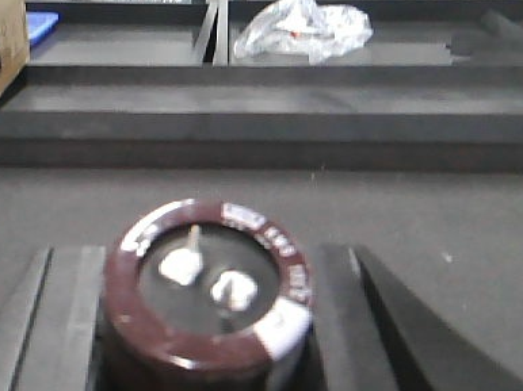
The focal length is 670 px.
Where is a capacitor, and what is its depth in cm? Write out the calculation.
Location: (206, 283)
Edges: (105, 328), (308, 328)
Size in the image = 308 - 105 = 203 px
Real size ≈ 2.6 cm
Depth = focal length · real size / size in the image = 670 · 2.6 / 203 = 8.6 cm
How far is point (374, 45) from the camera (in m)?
1.520
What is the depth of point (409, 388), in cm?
7.8
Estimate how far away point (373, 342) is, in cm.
8.7
